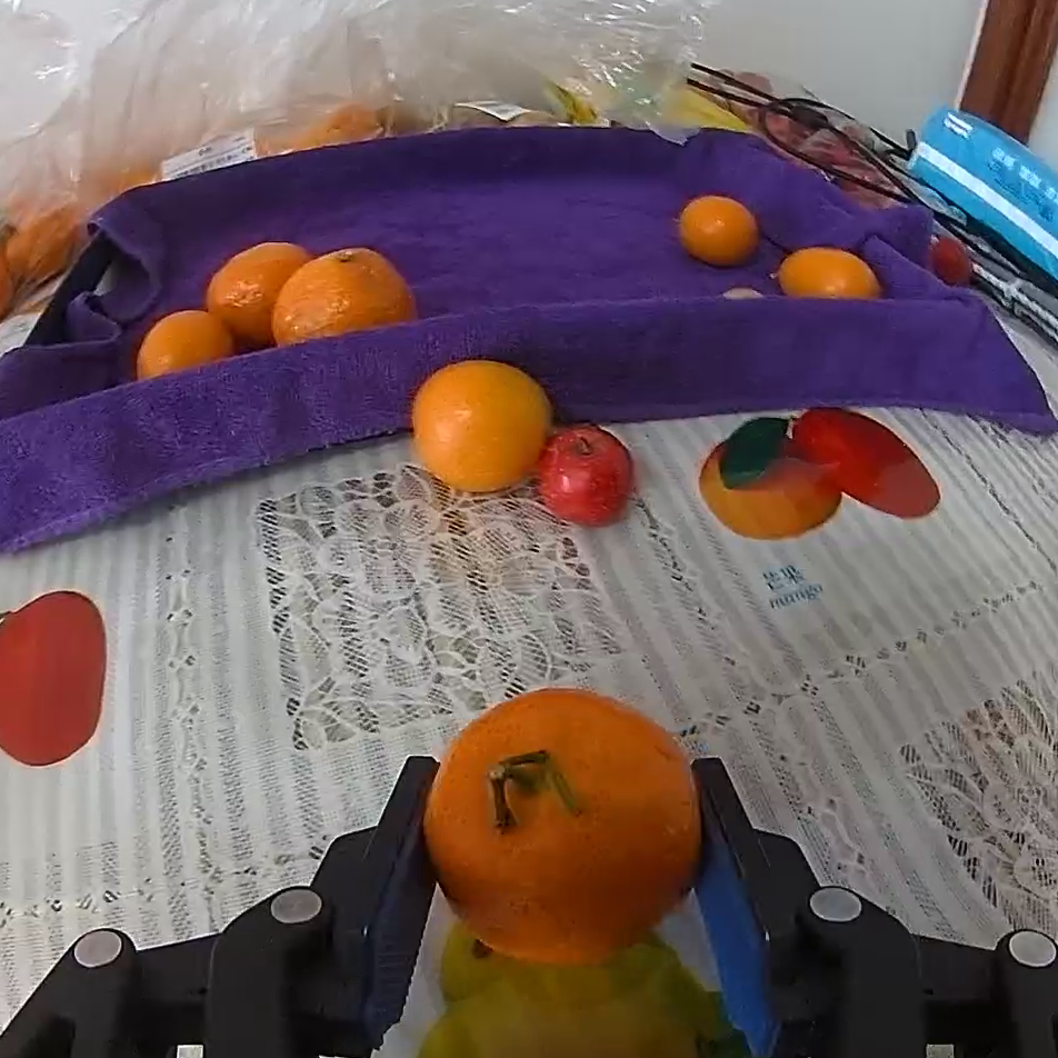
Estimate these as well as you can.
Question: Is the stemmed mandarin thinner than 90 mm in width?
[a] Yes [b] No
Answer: a

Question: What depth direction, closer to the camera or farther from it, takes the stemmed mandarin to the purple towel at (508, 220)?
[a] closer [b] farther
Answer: b

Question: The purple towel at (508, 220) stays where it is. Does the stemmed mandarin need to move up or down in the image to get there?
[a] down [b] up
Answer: b

